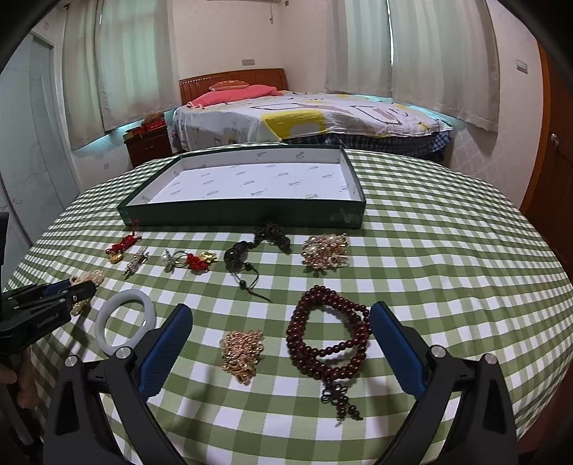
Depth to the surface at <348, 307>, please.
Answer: about 14.5 cm
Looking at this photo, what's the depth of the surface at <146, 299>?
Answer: about 16.2 cm
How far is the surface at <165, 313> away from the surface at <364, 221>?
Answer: about 22.5 cm
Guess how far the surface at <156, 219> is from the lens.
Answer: about 25.3 cm
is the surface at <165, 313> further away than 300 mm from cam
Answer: no
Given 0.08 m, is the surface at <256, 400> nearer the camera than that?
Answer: no
